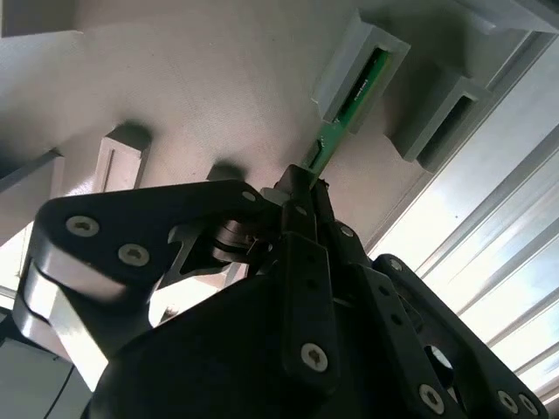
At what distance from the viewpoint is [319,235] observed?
129 mm

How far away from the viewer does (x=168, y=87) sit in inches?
5.79

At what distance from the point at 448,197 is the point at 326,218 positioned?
0.080 m

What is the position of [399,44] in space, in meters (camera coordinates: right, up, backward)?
(0.040, 0.054, -0.113)

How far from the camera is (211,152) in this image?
0.162m

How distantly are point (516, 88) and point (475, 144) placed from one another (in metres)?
0.027

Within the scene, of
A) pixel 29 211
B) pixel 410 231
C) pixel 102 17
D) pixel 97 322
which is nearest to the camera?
pixel 97 322

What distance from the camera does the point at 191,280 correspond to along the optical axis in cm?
21.7

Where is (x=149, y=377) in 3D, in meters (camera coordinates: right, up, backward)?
(-0.021, -0.028, -0.056)

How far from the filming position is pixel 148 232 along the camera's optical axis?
83 millimetres

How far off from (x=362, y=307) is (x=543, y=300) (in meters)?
0.185

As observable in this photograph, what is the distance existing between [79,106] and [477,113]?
164 millimetres

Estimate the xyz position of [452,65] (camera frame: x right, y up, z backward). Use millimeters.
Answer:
(70, 57, -138)

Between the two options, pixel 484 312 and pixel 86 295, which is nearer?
pixel 86 295

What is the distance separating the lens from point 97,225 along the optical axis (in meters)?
0.077

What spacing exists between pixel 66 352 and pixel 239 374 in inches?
1.77

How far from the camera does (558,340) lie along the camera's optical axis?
0.743ft

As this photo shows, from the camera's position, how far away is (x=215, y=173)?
167 millimetres

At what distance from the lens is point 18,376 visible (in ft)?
3.821

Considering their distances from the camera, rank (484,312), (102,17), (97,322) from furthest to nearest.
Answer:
(484,312), (102,17), (97,322)

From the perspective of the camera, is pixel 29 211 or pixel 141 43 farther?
pixel 29 211

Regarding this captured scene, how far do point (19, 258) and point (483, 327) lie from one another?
0.987 feet

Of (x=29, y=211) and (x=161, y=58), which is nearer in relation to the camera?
(x=161, y=58)
